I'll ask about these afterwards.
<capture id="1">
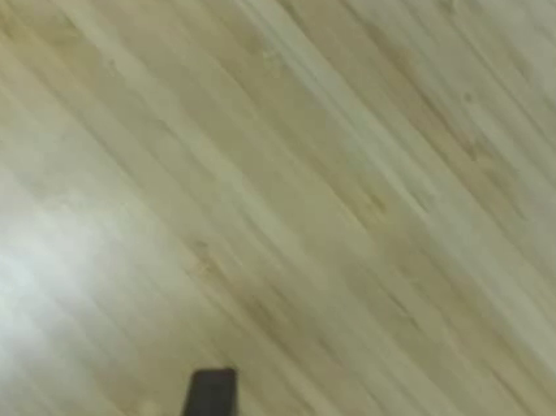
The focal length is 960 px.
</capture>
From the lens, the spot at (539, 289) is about 0.279 m away.
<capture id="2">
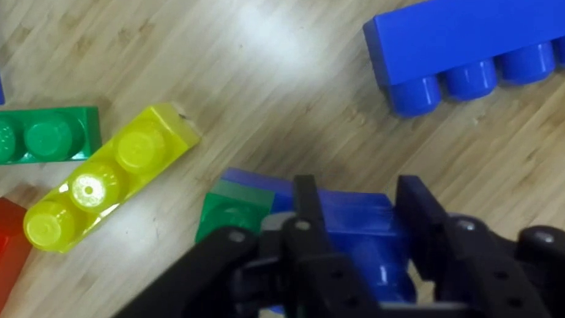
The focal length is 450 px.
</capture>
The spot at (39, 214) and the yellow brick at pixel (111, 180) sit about 0.039 m from each other.
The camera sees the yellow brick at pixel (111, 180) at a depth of 0.221 m.
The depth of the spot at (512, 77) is 0.245 m.
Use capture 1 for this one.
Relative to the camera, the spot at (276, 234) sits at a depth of 0.272 m.
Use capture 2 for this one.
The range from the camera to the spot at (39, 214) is 0.221 m.
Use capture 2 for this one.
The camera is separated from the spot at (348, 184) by 0.278 m.
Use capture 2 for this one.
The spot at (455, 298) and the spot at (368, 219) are 0.052 m apart.
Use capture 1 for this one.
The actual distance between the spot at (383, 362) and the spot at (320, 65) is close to 0.087 m.
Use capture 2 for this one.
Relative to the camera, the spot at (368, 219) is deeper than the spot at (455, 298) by 0.049 m.
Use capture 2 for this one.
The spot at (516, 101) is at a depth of 0.270 m.
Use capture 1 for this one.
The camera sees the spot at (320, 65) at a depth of 0.275 m.
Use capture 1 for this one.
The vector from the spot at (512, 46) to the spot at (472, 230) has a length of 0.055 m.
